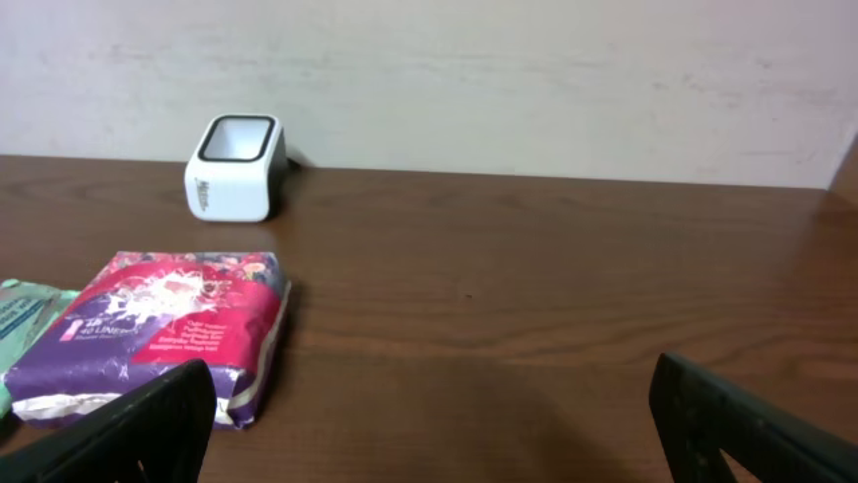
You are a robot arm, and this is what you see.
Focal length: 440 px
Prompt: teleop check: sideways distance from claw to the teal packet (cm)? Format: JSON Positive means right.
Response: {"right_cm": -28.0}

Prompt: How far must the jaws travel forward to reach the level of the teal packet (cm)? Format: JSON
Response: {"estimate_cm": 18.7}

